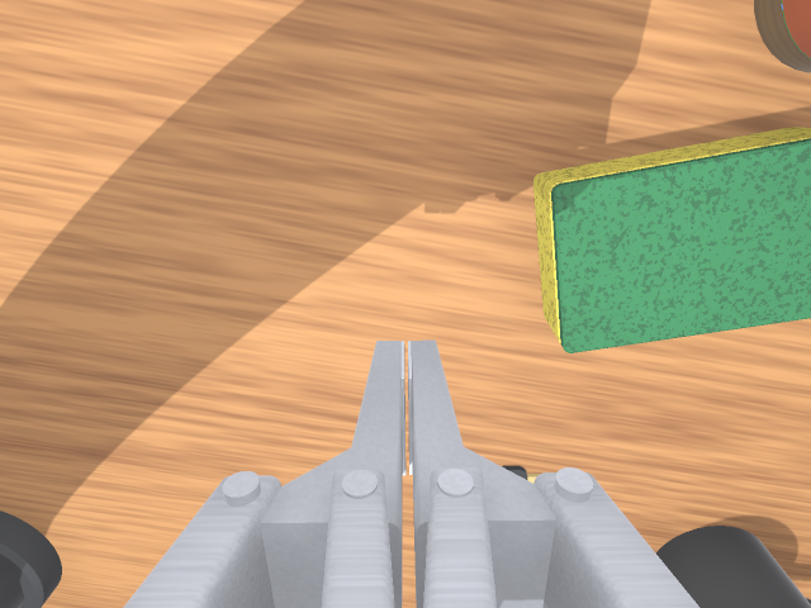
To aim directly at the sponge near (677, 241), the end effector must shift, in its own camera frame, up.
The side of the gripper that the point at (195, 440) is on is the left.
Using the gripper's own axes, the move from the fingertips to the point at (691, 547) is 7 inches right, 7 inches down and 4 inches forward.
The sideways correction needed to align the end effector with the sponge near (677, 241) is 4 inches right.
